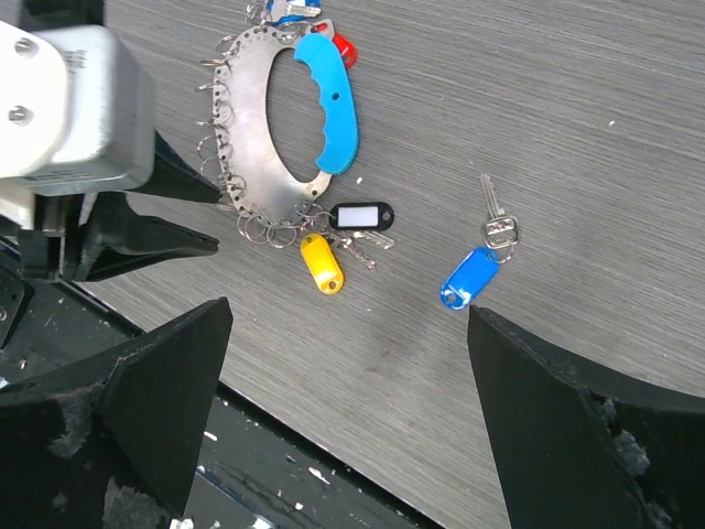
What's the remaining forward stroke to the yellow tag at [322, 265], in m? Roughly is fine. 0.12
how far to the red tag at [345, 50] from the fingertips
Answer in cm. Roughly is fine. 26
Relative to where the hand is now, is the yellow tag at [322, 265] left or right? left
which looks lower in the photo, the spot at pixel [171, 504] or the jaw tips the spot at pixel [171, 504]
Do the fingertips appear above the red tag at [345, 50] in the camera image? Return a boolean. false
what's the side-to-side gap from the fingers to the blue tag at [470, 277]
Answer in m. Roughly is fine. right: 0.08
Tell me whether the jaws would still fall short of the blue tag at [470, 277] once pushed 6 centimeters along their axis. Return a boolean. true
